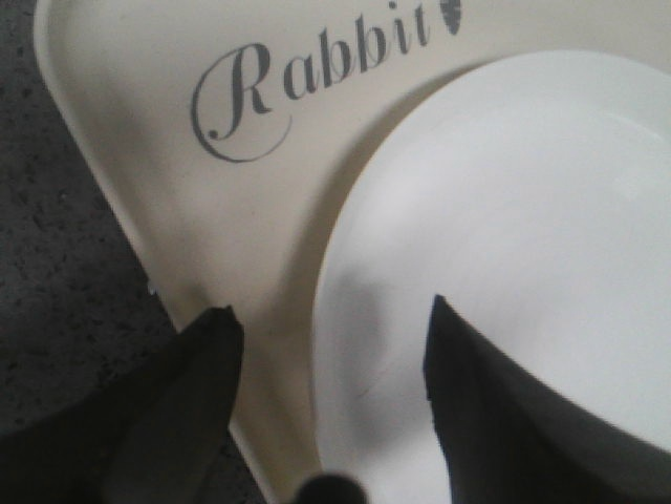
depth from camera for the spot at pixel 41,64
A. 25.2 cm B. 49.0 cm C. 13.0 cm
C
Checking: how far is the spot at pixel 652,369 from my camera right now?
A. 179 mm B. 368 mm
A
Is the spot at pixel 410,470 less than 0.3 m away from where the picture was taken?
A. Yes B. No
A
